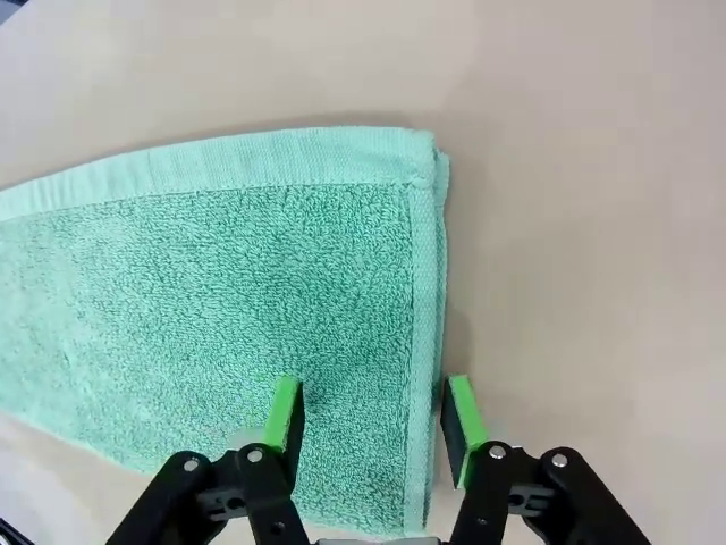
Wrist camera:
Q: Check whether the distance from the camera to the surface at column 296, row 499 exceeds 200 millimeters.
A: Nope.
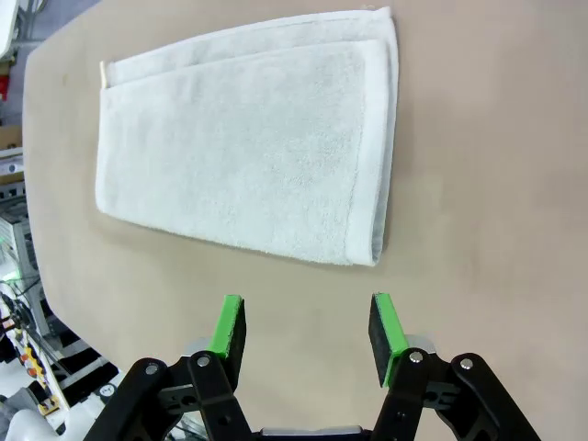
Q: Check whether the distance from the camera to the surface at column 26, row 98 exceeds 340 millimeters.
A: Yep.
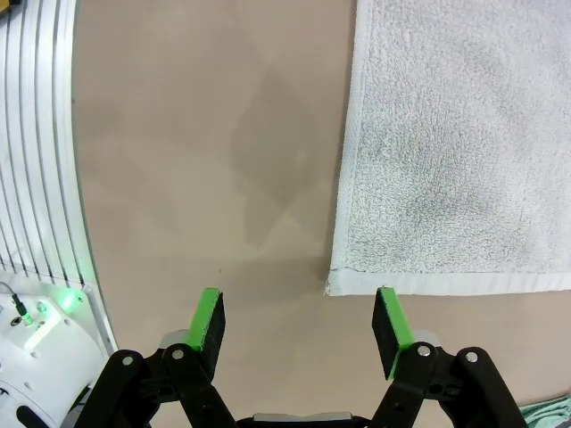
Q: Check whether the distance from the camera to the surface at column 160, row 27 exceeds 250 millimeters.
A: Nope.
